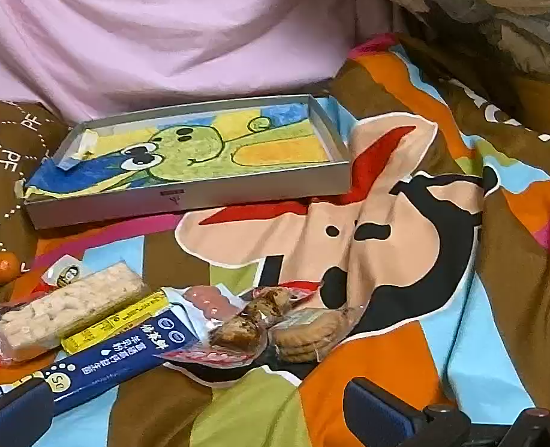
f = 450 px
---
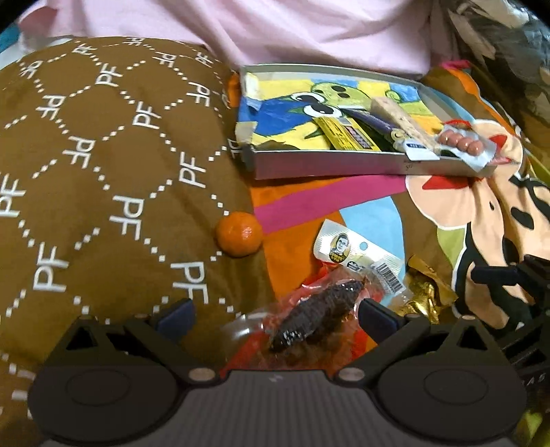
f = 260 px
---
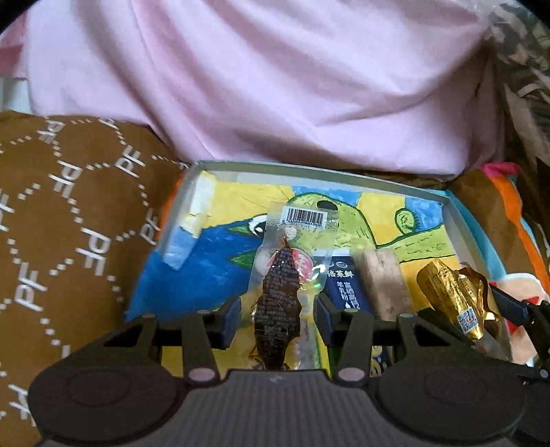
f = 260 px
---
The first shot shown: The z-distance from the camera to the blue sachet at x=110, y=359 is 11 inches.
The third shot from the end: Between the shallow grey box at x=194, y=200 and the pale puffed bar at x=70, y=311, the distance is 7 inches.
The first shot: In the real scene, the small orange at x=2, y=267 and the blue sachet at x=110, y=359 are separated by 8 inches, point to point.
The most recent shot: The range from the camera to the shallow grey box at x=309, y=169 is 12 inches.
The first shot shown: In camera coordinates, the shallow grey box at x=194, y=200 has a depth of 18 inches.
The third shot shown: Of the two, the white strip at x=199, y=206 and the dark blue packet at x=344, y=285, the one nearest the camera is the dark blue packet.
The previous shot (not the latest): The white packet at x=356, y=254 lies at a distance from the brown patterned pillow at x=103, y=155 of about 9 inches.
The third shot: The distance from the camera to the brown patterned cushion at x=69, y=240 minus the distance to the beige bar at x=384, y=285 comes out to -2 inches.
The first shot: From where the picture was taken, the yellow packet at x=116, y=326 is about 13 inches away.
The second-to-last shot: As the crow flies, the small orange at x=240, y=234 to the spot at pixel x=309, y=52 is 14 inches.
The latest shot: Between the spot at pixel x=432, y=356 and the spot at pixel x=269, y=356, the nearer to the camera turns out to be the spot at pixel x=432, y=356.
